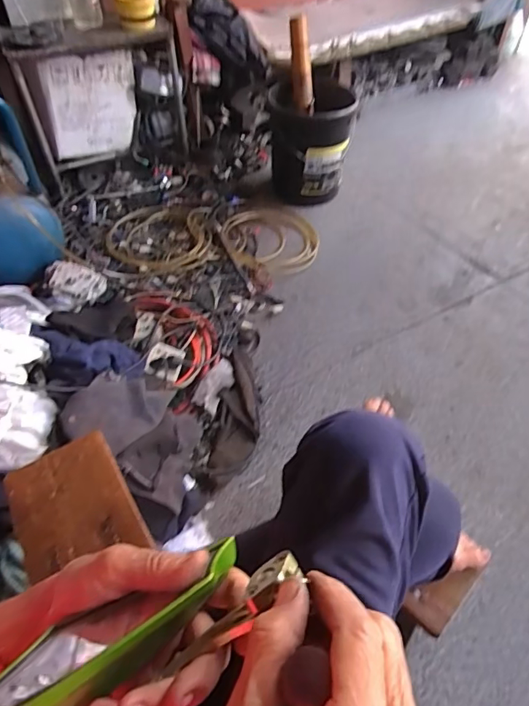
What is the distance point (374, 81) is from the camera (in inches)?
87.39

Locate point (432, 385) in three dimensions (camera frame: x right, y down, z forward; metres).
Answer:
(0.442, 0.085, 1.249)

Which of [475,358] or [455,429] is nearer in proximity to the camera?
[455,429]

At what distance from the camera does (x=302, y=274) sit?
1517 millimetres

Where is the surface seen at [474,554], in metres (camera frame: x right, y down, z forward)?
(0.341, 0.328, 0.772)

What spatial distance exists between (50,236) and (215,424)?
0.681 meters

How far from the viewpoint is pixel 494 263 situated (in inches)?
60.41

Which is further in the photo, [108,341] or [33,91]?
[33,91]

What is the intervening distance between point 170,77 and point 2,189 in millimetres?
732

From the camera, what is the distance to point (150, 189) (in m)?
1.708

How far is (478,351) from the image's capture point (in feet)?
4.313

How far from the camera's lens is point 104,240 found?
5.092 ft

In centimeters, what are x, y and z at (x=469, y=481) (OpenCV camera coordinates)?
(46.7, 29.3, 108.0)

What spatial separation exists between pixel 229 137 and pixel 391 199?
0.712 m

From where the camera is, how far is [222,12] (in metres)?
1.672

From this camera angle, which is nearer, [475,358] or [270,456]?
[270,456]

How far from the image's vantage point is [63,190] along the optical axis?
5.455 ft

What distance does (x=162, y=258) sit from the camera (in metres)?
1.489

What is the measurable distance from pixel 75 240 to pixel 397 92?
5.683ft

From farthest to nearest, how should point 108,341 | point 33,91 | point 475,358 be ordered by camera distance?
point 33,91 > point 475,358 > point 108,341

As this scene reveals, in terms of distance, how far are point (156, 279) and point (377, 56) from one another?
161.6 centimetres

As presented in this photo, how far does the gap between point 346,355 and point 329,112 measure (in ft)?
2.586

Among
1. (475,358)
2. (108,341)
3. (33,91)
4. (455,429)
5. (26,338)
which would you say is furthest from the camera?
(33,91)
